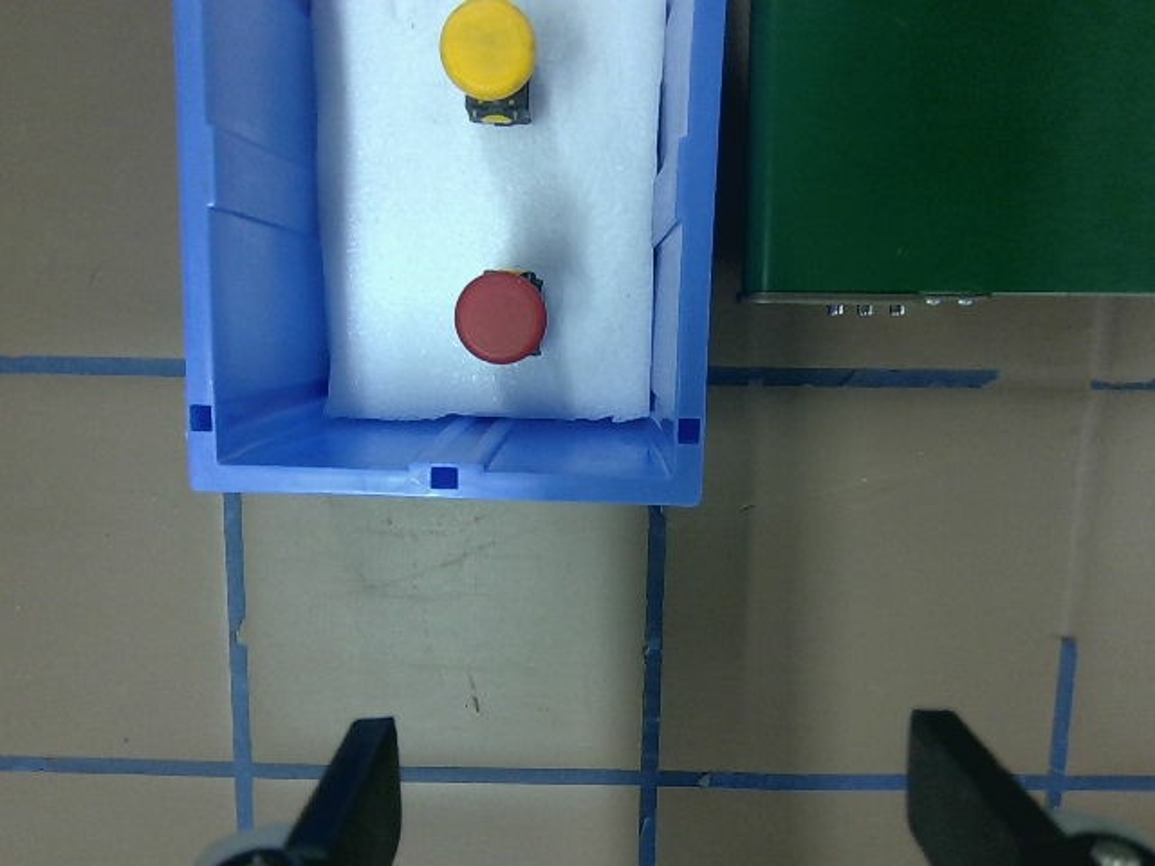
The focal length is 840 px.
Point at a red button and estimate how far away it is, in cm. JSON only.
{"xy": [500, 316], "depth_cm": 34.3}
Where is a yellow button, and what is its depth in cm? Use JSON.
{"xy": [486, 47], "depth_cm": 33.1}
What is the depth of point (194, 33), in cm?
30.7
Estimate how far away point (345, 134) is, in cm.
41.0
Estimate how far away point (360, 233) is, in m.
0.42
